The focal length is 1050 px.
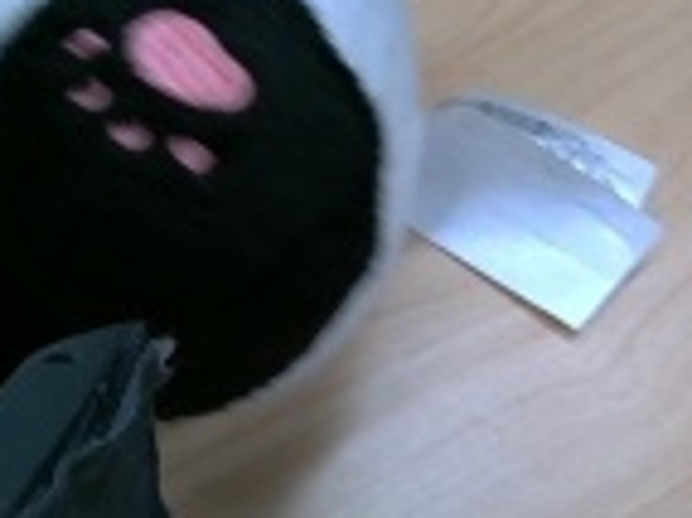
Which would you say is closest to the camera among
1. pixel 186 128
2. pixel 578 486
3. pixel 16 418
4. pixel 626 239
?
pixel 16 418

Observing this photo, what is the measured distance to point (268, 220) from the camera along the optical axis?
0.135 metres

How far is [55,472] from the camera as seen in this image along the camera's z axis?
3.01 inches

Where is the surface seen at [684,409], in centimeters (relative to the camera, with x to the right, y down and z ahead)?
(7.5, 3.3, 22.9)

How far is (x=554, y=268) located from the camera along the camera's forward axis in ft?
0.803

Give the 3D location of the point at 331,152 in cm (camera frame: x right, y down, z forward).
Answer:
(-0.2, -1.3, 13.8)

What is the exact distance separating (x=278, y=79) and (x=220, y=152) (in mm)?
12

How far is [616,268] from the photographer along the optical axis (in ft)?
0.805

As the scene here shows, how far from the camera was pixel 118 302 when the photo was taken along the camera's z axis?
0.456 feet

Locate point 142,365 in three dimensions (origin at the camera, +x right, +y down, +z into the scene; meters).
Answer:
(-0.019, 0.010, 0.097)

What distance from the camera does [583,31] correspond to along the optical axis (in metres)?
0.299

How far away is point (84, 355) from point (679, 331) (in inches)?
7.00

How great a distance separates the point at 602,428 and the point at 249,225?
0.392 ft

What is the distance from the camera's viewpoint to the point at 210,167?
0.132 m

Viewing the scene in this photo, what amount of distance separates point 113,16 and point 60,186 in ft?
0.071

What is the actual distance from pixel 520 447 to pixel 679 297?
5.9 cm

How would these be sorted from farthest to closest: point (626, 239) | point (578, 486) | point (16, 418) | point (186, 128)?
point (626, 239)
point (578, 486)
point (186, 128)
point (16, 418)

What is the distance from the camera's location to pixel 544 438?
0.221 meters

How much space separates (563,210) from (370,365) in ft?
0.202

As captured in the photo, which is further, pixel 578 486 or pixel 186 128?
pixel 578 486

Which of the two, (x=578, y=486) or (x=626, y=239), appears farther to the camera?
(x=626, y=239)

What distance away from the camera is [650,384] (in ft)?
0.760

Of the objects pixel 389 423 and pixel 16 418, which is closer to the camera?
pixel 16 418
